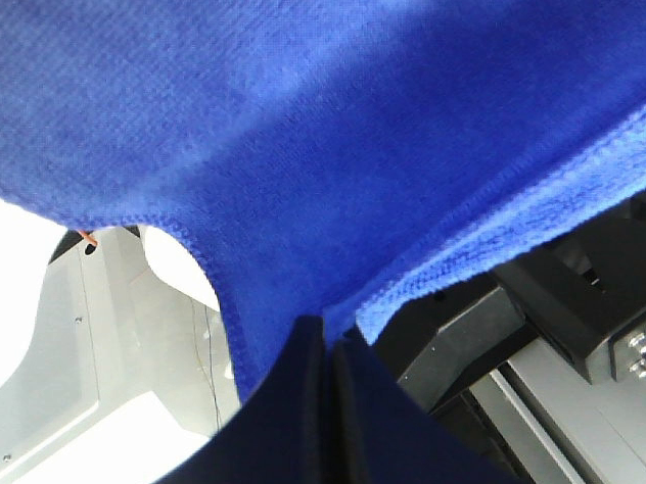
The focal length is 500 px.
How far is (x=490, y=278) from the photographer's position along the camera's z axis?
0.930 ft

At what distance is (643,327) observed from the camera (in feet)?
0.654

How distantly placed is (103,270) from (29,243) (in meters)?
0.827

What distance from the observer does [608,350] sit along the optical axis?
209 mm

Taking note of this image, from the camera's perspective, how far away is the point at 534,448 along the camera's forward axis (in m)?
0.350

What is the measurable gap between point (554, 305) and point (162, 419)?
0.652 metres

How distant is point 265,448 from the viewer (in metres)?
0.069

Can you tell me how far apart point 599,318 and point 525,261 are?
48 millimetres

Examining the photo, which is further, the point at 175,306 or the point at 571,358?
the point at 175,306

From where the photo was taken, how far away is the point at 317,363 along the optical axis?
0.095 m

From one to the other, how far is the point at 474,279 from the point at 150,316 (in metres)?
0.701

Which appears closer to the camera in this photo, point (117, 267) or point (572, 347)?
point (572, 347)

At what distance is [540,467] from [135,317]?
2.185ft

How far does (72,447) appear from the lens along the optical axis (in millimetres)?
704

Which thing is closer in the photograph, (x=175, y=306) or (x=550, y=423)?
(x=550, y=423)

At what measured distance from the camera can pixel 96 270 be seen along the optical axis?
87.7 cm

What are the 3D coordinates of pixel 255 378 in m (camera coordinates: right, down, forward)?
(-0.017, 0.034, 0.126)

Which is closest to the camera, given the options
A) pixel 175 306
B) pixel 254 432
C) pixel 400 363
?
pixel 254 432

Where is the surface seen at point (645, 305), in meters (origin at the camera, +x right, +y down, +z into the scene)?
(0.125, 0.025, 0.199)

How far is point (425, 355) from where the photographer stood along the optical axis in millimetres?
286

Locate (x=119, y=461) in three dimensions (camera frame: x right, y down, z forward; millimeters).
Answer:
(-301, 323, 766)

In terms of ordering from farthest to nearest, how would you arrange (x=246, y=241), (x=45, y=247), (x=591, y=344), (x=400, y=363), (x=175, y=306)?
(x=175, y=306) > (x=400, y=363) > (x=591, y=344) > (x=246, y=241) > (x=45, y=247)

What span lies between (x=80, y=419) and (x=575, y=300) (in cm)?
69.9
